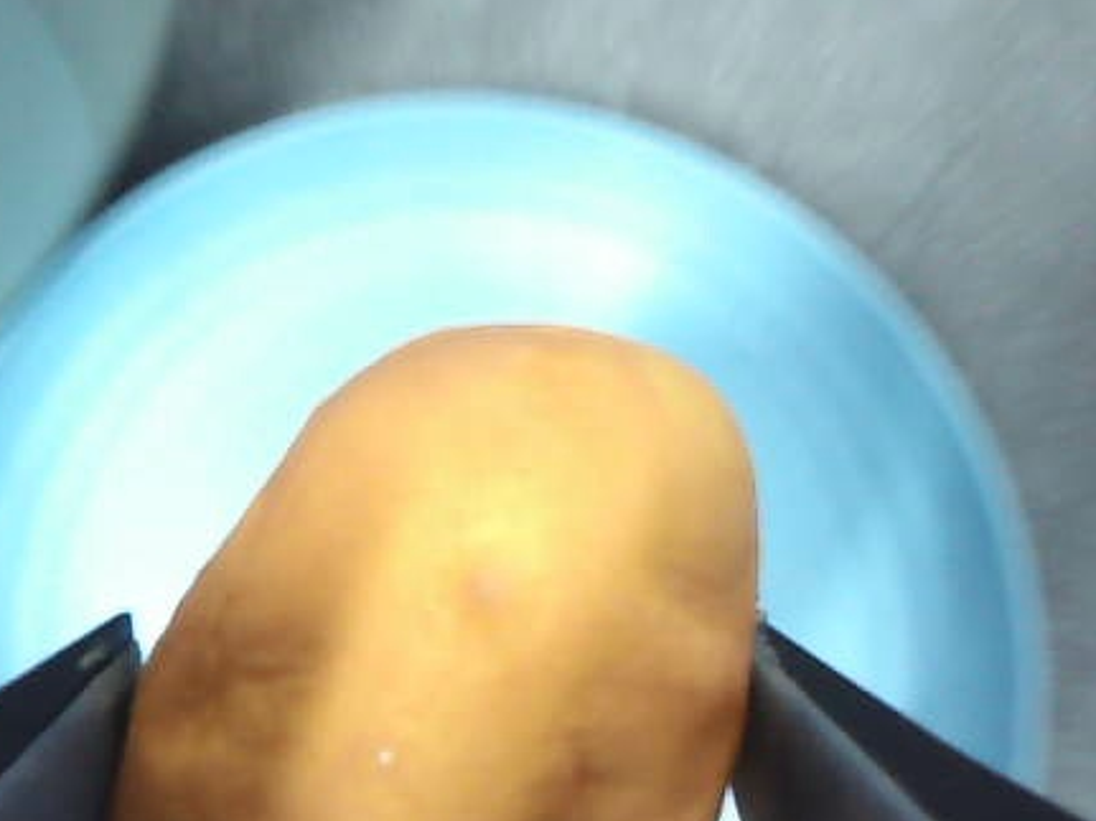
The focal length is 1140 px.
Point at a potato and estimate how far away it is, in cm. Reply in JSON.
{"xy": [446, 695], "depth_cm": 8.9}
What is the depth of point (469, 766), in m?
0.09
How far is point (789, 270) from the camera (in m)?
0.22
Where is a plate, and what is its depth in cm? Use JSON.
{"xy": [865, 453], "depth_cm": 21.5}
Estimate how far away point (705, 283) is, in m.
0.23
